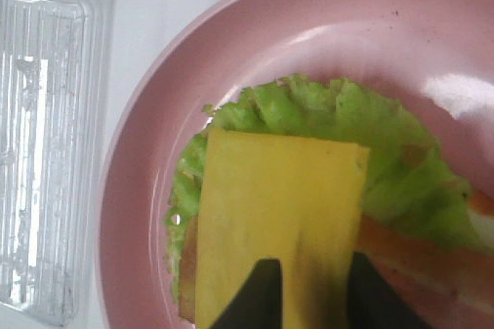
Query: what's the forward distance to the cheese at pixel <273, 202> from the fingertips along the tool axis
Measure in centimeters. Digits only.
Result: 2.1
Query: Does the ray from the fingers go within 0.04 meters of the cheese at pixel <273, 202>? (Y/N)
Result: Y
